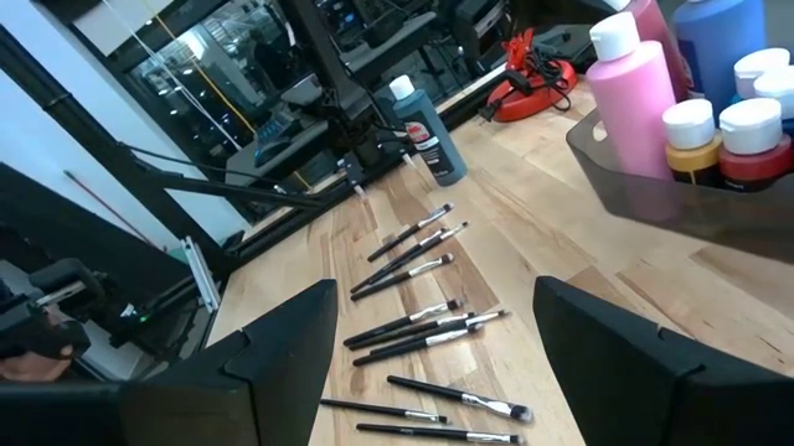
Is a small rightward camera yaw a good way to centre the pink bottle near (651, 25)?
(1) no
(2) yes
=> 2
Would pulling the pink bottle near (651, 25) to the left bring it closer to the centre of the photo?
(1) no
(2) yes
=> 2
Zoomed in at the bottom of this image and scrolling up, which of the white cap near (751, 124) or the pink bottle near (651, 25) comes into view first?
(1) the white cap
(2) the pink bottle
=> 1
